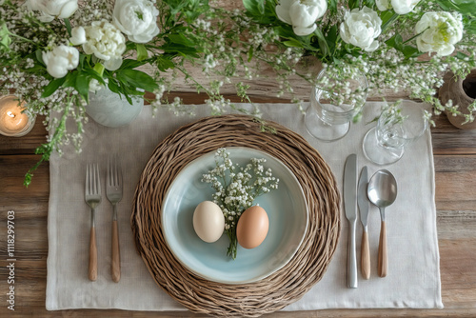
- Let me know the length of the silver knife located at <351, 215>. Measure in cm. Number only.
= 20.6
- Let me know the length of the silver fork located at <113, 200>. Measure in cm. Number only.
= 19.1
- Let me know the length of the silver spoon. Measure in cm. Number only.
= 16.5
